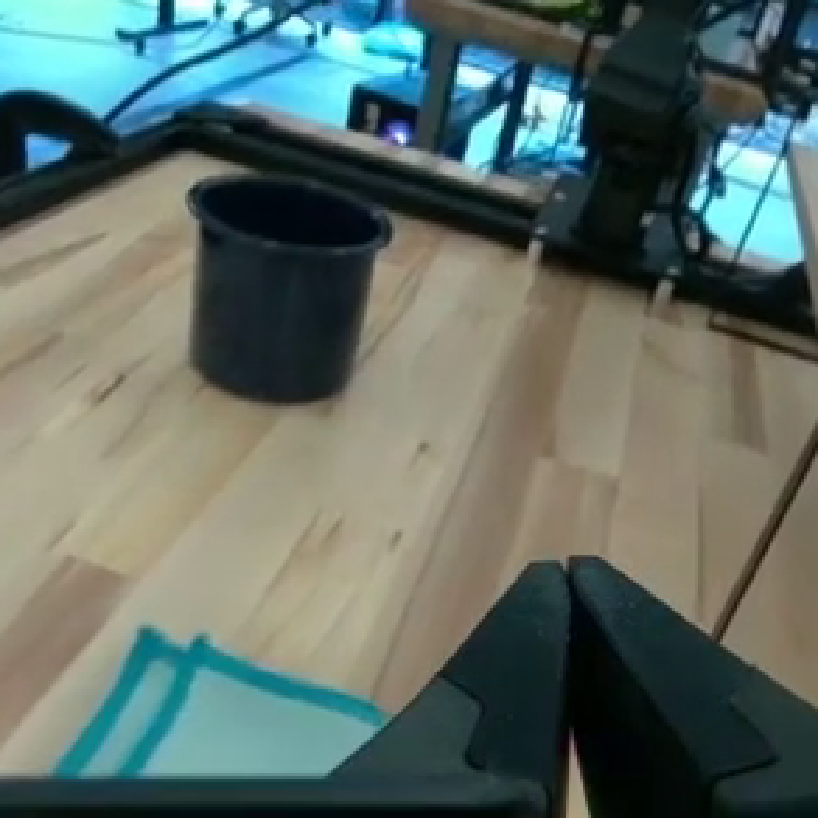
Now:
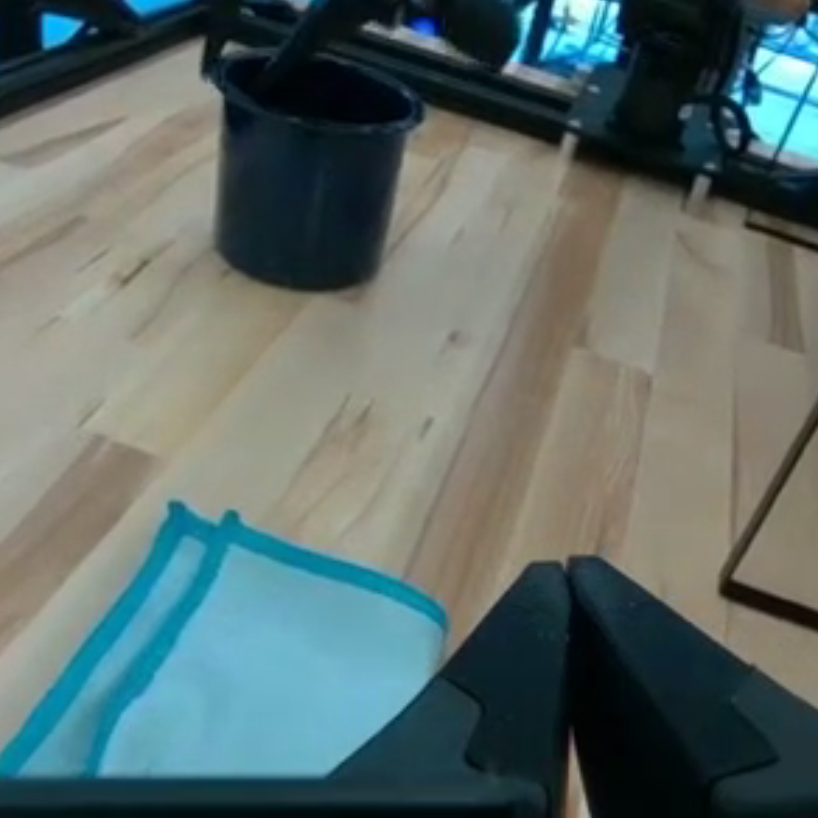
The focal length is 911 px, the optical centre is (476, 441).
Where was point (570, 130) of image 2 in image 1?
[536, 237]
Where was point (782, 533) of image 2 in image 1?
[749, 635]
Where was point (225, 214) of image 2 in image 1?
[199, 330]
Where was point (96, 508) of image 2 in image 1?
[66, 632]
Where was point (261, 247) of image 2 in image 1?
[234, 363]
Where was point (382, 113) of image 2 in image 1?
[352, 235]
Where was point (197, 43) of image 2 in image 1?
[175, 158]
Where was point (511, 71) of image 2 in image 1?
[480, 180]
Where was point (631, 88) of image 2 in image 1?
[595, 197]
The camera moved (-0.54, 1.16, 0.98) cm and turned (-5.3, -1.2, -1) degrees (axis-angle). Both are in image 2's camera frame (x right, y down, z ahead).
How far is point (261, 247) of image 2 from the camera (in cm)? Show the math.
In image 1: (234, 363)
Lens distortion: small
Without the rotation = (234, 363) rotated by (5.3, 1.2, 1) degrees = (254, 274)
Parallax in y = 274 - 247 = 27 px
Pixels from centre = 274 - 441 = -167 px
Depth = (focal length × move down - pixels from centre × move ahead) / parallax = (911 × 1.16 - (-167) × 0.98) / 27 = (1056.76 - (-163.66)) / 27 = 1220.42 / 27 = 45.2 cm
